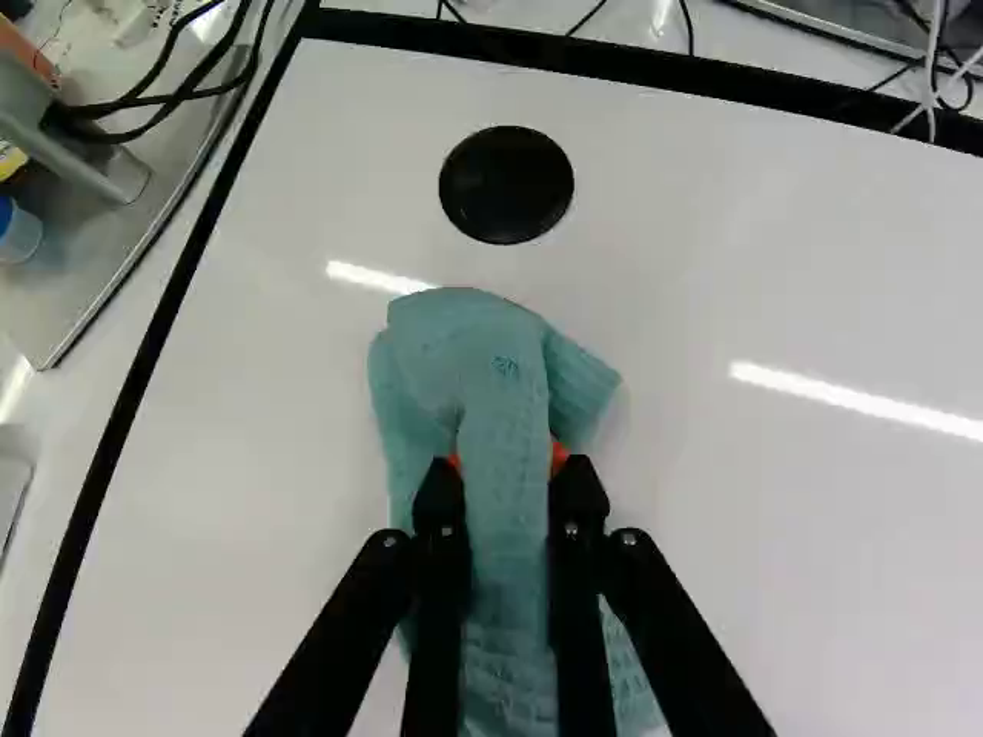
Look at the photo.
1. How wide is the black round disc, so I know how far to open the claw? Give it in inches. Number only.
3.5
